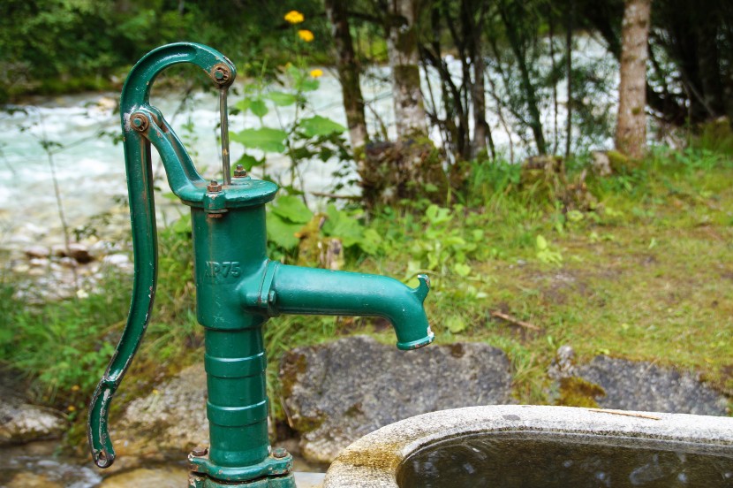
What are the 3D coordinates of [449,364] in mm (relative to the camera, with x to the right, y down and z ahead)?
(306, 447, 2852)

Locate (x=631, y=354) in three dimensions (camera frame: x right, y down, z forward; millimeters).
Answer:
(947, 392, 2746)

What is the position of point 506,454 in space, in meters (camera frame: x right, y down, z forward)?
(0.29, 0.44, 1.60)

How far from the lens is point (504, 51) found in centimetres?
646

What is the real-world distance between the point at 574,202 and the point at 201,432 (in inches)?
86.6

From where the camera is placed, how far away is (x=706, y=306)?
9.95ft

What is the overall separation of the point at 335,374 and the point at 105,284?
60.1 inches

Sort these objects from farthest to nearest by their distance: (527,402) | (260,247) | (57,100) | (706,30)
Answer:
(57,100), (706,30), (527,402), (260,247)

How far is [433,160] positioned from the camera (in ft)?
13.0

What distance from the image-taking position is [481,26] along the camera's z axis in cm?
526

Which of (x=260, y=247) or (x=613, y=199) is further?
(x=613, y=199)

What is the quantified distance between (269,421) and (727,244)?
2.24 metres

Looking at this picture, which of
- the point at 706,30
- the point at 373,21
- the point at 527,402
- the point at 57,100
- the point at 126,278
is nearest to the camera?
the point at 527,402

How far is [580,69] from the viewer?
655 centimetres

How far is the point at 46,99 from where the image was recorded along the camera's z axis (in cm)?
1228

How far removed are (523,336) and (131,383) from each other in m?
1.62

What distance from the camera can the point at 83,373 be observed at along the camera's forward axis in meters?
3.29

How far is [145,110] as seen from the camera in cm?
139

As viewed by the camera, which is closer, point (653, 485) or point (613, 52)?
point (653, 485)

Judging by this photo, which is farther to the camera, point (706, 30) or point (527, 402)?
point (706, 30)

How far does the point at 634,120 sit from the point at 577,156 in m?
0.45

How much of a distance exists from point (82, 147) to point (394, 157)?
22.1ft

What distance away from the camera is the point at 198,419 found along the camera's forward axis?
302cm
